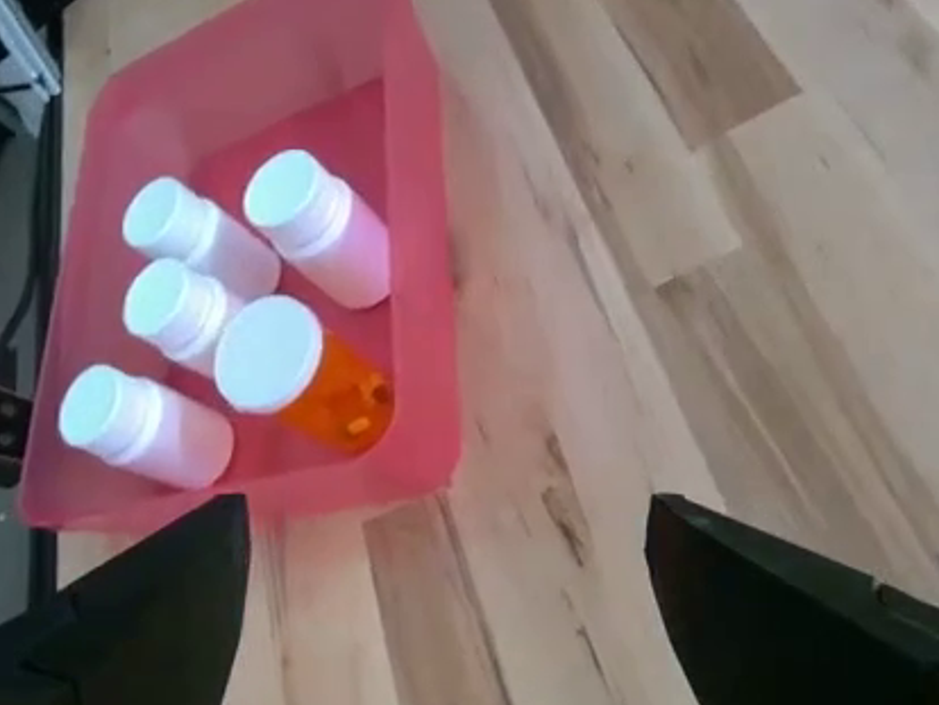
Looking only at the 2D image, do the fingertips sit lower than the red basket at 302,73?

yes

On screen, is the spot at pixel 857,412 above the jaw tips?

yes

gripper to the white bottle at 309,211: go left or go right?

left

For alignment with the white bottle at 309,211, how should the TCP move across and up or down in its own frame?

4.2 centimetres left and 2.2 centimetres up

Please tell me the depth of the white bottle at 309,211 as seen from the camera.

about 28.6 centimetres

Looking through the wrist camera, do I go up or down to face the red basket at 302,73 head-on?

up

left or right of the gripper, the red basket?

left

